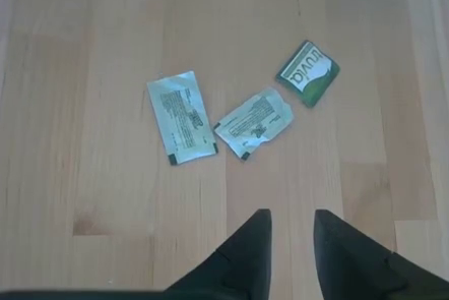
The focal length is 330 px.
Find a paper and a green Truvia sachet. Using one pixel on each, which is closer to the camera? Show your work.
Paper: pixel (175, 95), depth: about 23.3 cm
Green Truvia sachet: pixel (308, 73), depth: about 27.3 cm
Compare the depths: 23.3 < 27.3
Answer: paper
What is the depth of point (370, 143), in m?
0.280
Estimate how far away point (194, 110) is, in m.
0.235
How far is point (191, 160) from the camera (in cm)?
22.9
